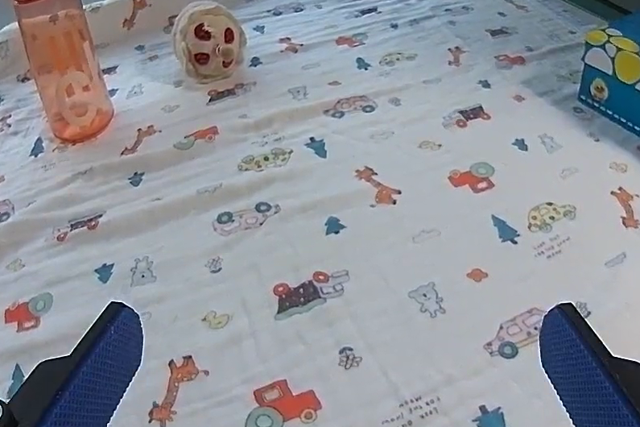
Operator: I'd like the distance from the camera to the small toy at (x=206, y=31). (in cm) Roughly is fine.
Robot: I'd estimate 50 centimetres.
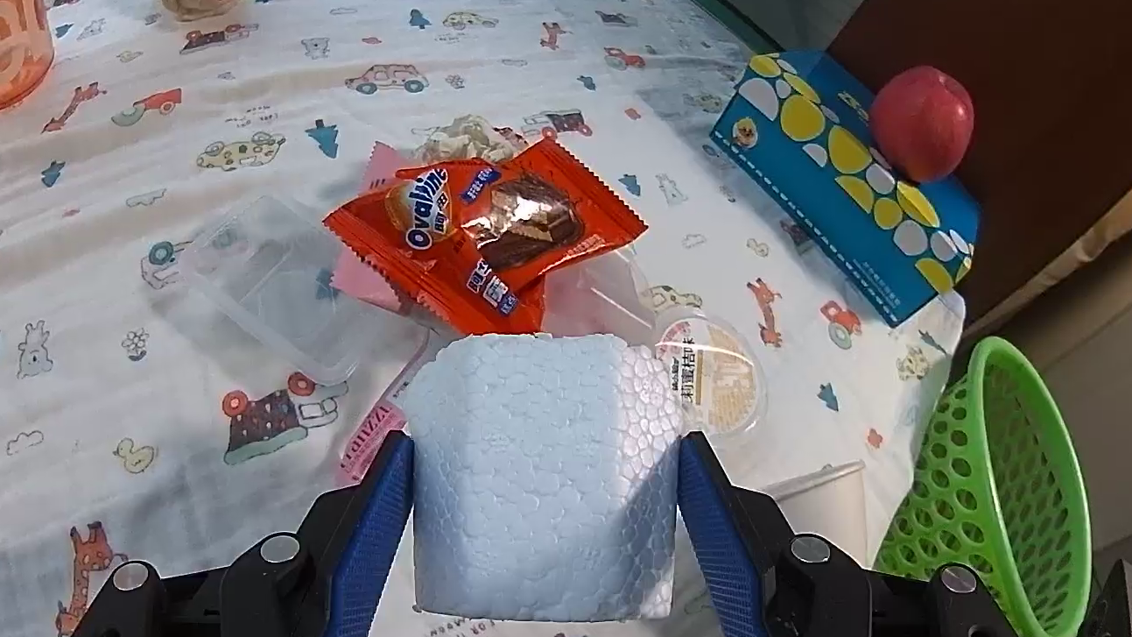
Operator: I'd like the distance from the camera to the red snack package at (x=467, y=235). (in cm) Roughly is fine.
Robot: I'd estimate 18 centimetres.
